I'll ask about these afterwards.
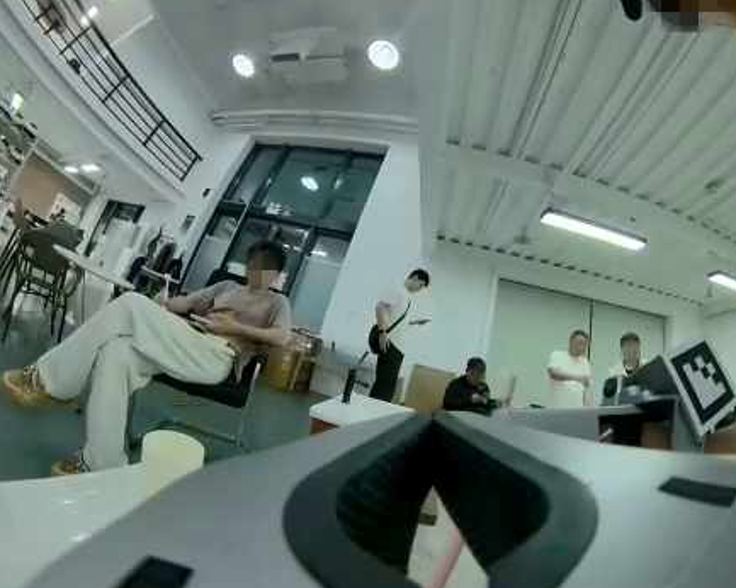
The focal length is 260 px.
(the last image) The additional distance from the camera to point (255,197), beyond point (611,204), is 3.6 metres.
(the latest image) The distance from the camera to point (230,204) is 5.2 metres.
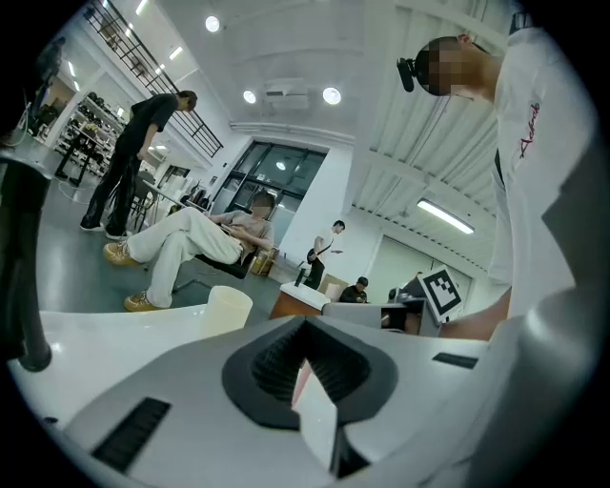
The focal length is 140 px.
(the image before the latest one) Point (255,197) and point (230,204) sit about 0.6 metres from each other.
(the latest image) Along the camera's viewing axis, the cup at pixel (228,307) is 0.2 metres out.
